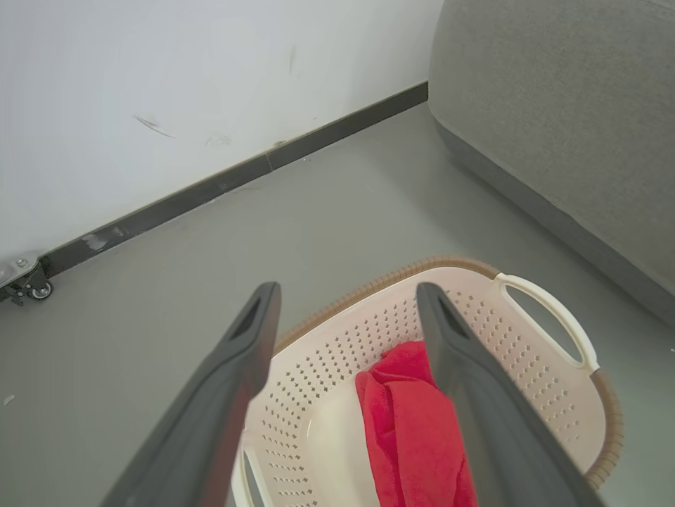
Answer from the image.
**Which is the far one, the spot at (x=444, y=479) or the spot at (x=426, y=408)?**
the spot at (x=426, y=408)

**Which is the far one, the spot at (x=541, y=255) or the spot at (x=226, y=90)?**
the spot at (x=226, y=90)

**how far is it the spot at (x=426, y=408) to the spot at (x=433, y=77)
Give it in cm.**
50.2 cm

